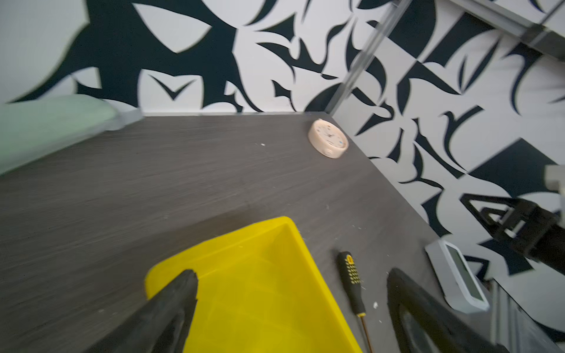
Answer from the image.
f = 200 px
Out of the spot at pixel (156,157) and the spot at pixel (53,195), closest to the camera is the spot at pixel (53,195).
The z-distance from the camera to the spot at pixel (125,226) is 0.268 meters.
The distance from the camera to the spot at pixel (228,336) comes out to 0.237 meters.
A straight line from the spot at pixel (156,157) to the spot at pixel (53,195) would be 0.134 meters long.
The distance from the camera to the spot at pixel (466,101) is 0.533 meters.
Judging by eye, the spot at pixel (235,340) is 0.238 meters from the camera.
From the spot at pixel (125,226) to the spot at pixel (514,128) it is 0.820 meters.
